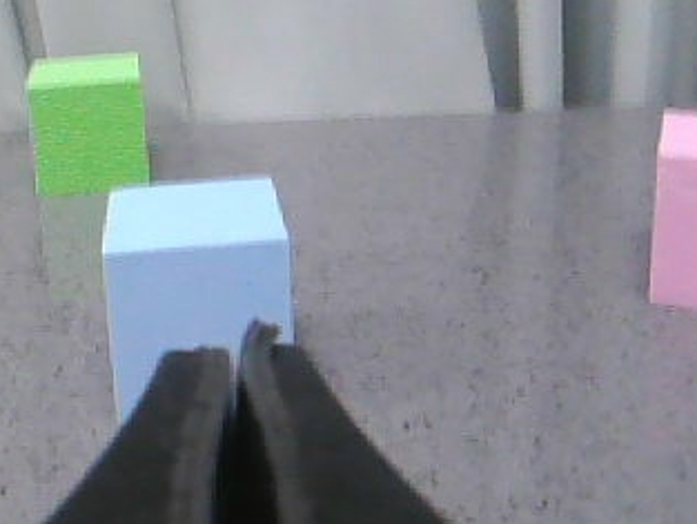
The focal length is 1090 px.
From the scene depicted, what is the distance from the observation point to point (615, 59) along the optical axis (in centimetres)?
72.1

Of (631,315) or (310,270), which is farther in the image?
(310,270)

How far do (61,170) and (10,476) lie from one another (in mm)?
263

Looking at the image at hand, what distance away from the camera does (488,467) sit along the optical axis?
0.34m

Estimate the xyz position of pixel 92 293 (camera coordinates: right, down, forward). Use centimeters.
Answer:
(-10.9, 1.4, 46.2)

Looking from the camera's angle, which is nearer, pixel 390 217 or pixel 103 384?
pixel 103 384

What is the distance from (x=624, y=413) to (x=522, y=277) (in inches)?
4.24

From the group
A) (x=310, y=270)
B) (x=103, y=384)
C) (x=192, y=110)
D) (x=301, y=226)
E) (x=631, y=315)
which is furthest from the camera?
(x=192, y=110)

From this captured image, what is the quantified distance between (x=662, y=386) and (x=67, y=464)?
0.20 meters

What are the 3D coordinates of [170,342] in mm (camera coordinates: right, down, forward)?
(-58, 26, 354)

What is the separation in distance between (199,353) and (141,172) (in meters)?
0.48

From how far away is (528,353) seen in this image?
40.6 centimetres

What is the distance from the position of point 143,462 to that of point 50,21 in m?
0.62

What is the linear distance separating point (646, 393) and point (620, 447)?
0.116 ft

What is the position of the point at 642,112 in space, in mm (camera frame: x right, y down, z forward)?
(179, -92, 690)

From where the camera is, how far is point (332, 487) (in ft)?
0.28

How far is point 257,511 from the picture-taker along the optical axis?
0.319 feet

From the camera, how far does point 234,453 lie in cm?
11.2

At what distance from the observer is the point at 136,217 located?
368mm

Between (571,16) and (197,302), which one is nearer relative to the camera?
(197,302)

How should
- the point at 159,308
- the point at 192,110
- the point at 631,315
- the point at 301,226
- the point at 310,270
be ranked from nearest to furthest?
the point at 159,308 < the point at 631,315 < the point at 310,270 < the point at 301,226 < the point at 192,110

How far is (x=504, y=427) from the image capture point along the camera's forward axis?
14.23 inches

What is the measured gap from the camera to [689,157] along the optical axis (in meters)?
0.41
